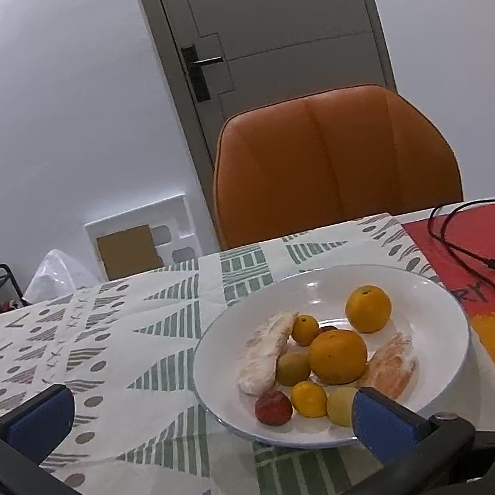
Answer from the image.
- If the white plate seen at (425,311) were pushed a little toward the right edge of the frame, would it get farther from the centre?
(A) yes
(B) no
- (A)
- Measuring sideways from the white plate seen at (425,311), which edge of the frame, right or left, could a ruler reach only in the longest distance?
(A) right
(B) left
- (B)
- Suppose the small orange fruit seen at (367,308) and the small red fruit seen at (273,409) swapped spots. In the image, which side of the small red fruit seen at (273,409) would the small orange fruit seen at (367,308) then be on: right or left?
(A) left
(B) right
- (A)
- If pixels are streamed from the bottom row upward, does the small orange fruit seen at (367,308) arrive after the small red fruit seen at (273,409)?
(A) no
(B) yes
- (B)
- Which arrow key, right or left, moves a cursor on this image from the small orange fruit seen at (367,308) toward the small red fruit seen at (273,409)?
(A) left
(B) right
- (A)
